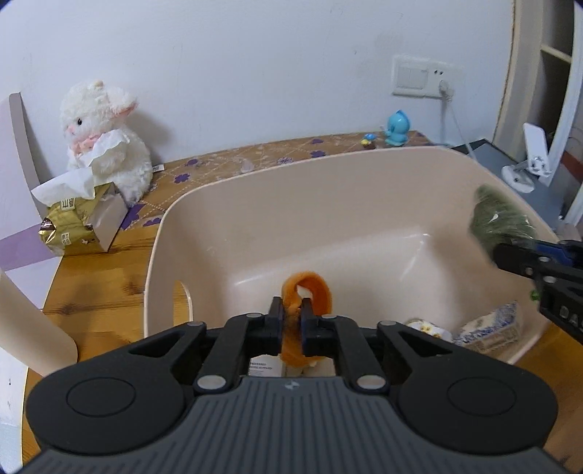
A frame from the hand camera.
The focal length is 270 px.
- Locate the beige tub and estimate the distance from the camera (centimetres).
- (255, 204), 24.1 centimeters
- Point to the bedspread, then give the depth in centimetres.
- Can't see any bedspread
